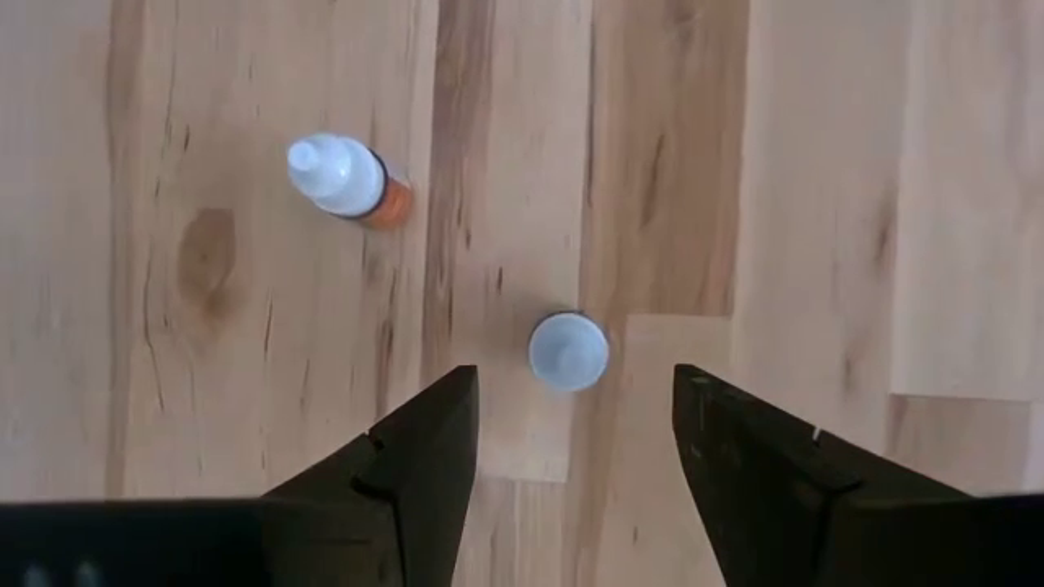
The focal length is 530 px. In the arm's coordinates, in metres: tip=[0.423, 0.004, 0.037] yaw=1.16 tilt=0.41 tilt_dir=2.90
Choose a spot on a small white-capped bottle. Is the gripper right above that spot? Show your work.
Small white-capped bottle: pixel (568, 353)
Where the gripper would land: (582, 384)
Error right in the image ≈ -0.003 m
Error up in the image ≈ 0.007 m
Image right, in the arm's axes = (cos(yaw), sin(yaw)) = (cos(1.16), sin(1.16)) = (0.399, 0.917)
Image up, in the arm's axes = (-sin(yaw), cos(yaw)) = (-0.917, 0.399)
Move = error right * image right + error up * image up = -0.003 * (0.399, 0.917) + 0.007 * (-0.917, 0.399) = (-0.008, 0.000) m
New position = tip + move = (0.423, 0.004) + (-0.008, 0.000) = (0.415, 0.004) m
Length of the move = sqrt((-0.008)^2 + 0.000^2) = 0.008 m
Lined up (within 0.02 m)? 0.008 < 0.02, so yes
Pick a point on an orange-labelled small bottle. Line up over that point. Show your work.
Orange-labelled small bottle: pixel (349, 180)
Where the gripper would land: (582, 384)
Error right in the image ≈ -0.050 m
Error up in the image ≈ 0.044 m
Image right, in the arm's axes = (cos(yaw), sin(yaw)) = (cos(1.16), sin(1.16)) = (0.399, 0.917)
Image up, in the arm's axes = (-sin(yaw), cos(yaw)) = (-0.917, 0.399)
Move = error right * image right + error up * image up = -0.050 * (0.399, 0.917) + 0.044 * (-0.917, 0.399) = (-0.060, -0.028) m
New position = tip + move = (0.423, 0.004) + (-0.060, -0.028) = (0.363, -0.024) m
Length of the move = sqrt((-0.060)^2 + (-0.028)^2) = 0.066 m
Already lined up (within 0.02 m)? 0.066 >= 0.02, so no
